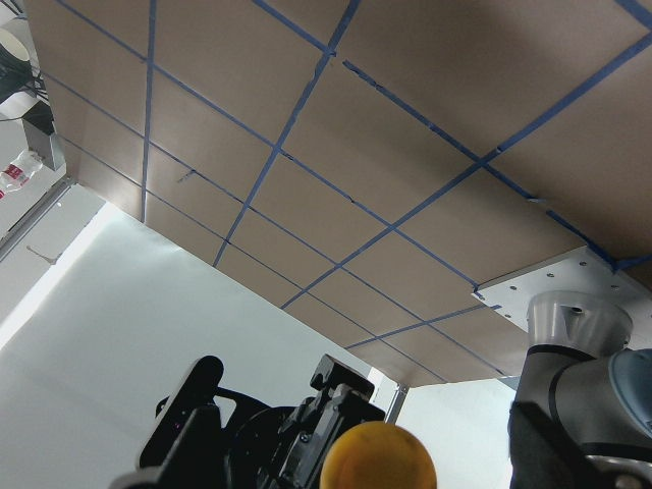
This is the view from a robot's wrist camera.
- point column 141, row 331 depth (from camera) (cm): 225.2
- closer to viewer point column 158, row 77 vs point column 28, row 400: point column 158, row 77
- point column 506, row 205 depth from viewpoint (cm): 66.2
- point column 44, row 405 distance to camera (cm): 206.7
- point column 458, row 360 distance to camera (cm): 117.4
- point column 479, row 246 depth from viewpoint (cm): 76.5
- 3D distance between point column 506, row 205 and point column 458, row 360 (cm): 62.0
